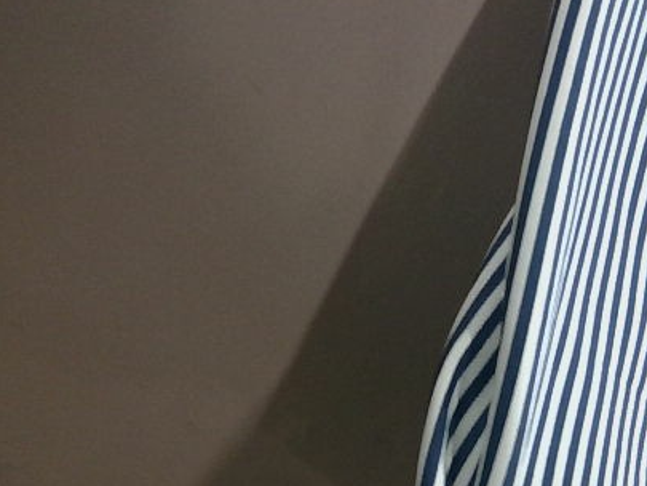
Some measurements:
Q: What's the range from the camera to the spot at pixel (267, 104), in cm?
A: 24.6 cm
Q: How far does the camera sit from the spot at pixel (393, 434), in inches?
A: 9.4 in
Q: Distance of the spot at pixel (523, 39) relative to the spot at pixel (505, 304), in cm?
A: 9.6 cm
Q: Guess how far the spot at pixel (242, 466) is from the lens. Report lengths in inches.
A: 9.3 in
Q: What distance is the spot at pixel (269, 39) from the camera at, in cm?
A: 24.7 cm
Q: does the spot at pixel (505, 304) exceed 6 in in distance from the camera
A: yep
